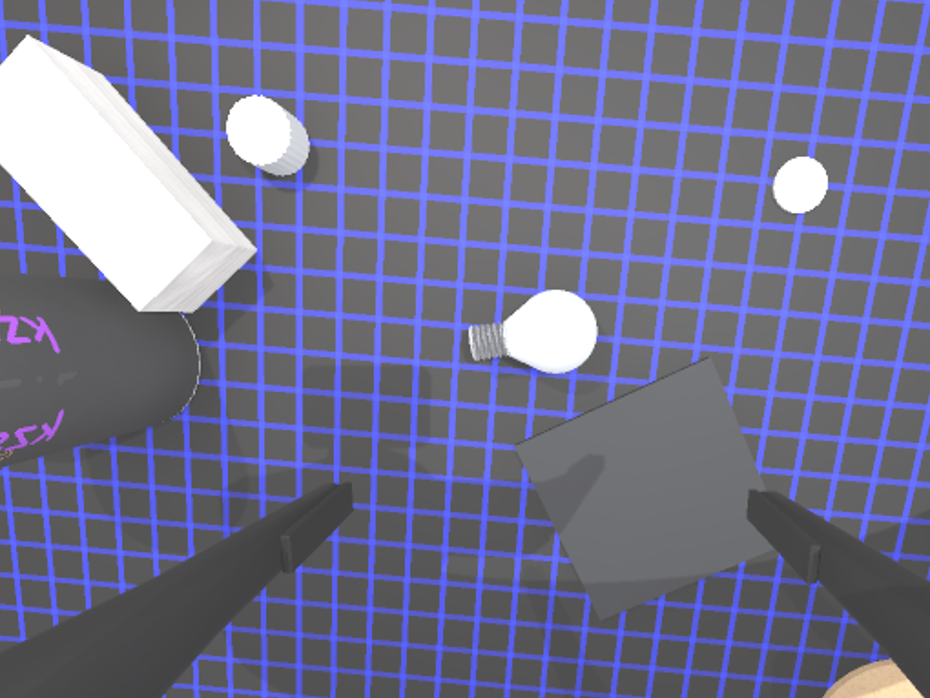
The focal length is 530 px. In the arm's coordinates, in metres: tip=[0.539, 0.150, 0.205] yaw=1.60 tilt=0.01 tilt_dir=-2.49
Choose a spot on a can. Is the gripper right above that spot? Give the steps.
Can: at (61, 367)
Going straight down, the gripper lands at: (552, 412)
Error right in the picture ~ -0.178 m
Error up in the picture ~ 0.029 m
Picture right, in the arm's axes = (cos(yaw), sin(yaw)) = (cos(1.60), sin(1.60)) = (-0.029, 1.000)
Picture up, in the arm's axes = (-sin(yaw), cos(yaw)) = (-1.000, -0.029)
Move = error right * picture right + error up * picture up = -0.178 * (-0.029, 1.000) + 0.029 * (-1.000, -0.029) = (-0.024, -0.179) m
Target = tip + move = (0.539, 0.150) + (-0.024, -0.179) = (0.515, -0.029) m
Distance to move = sqrt((-0.024)**2 + (-0.179)**2) = 0.181 m
Lined up (within 0.02 m)? 0.181 >= 0.02, so no
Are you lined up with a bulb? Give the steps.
Bulb: at (540, 334)
Going straight down, the gripper lands at: (552, 412)
Error right in the picture ~ -0.005 m
Error up in the picture ~ 0.041 m
Picture right, in the arm's axes = (cos(yaw), sin(yaw)) = (cos(1.60), sin(1.60)) = (-0.029, 1.000)
Picture up, in the arm's axes = (-sin(yaw), cos(yaw)) = (-1.000, -0.029)
Move = error right * picture right + error up * picture up = -0.005 * (-0.029, 1.000) + 0.041 * (-1.000, -0.029) = (-0.041, -0.006) m
Target = tip + move = (0.539, 0.150) + (-0.041, -0.006) = (0.498, 0.144) m
Distance to move = sqrt((-0.041)**2 + (-0.006)**2) = 0.041 m
Lined up (within 0.02 m)? 0.041 >= 0.02, so no
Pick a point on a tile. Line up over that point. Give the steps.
Tile: at (650, 489)
Going straight down, the gripper lands at: (552, 412)
Error right in the picture ~ 0.051 m
Error up in the picture ~ -0.039 m
Picture right, in the arm's axes = (cos(yaw), sin(yaw)) = (cos(1.60), sin(1.60)) = (-0.029, 1.000)
Picture up, in the arm's axes = (-sin(yaw), cos(yaw)) = (-1.000, -0.029)
Move = error right * picture right + error up * picture up = 0.051 * (-0.029, 1.000) + (-0.039) * (-1.000, -0.029) = (0.038, 0.052) m
Target = tip + move = (0.539, 0.150) + (0.038, 0.052) = (0.577, 0.202) m
Distance to move = sqrt(0.038**2 + 0.052**2) = 0.064 m
Already lined up (within 0.02 m)? 0.064 >= 0.02, so no
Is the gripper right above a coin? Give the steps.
Coin: at (799, 184)
Going straight down, the gripper lands at: (552, 412)
Error right in the picture ~ 0.114 m
Error up in the picture ~ 0.111 m
Picture right, in the arm's axes = (cos(yaw), sin(yaw)) = (cos(1.60), sin(1.60)) = (-0.029, 1.000)
Picture up, in the arm's axes = (-sin(yaw), cos(yaw)) = (-1.000, -0.029)
Move = error right * picture right + error up * picture up = 0.114 * (-0.029, 1.000) + 0.111 * (-1.000, -0.029) = (-0.114, 0.111) m
Target = tip + move = (0.539, 0.150) + (-0.114, 0.111) = (0.425, 0.261) m
Distance to move = sqrt((-0.114)**2 + 0.111**2) = 0.159 m
Lined up (within 0.02 m)? 0.159 >= 0.02, so no
